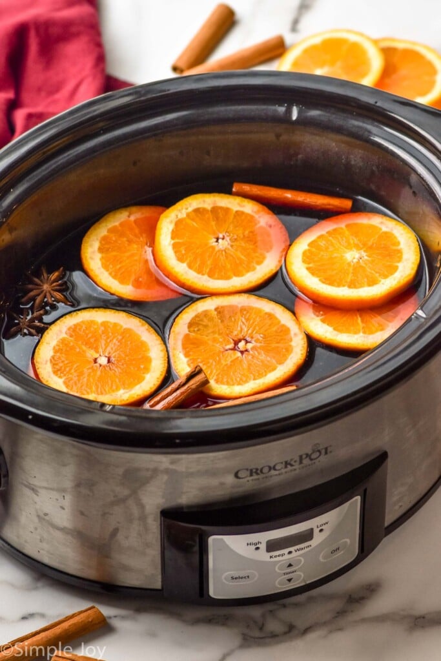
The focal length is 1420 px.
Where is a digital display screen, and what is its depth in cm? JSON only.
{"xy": [290, 541], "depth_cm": 73.1}
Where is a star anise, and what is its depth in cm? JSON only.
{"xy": [46, 289], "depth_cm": 84.1}
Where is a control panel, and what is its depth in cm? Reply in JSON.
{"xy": [274, 539], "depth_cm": 72.7}
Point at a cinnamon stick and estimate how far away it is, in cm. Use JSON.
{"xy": [292, 198], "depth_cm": 89.2}
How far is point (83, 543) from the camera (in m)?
0.75
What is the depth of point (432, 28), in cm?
111.9
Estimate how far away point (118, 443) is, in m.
0.69
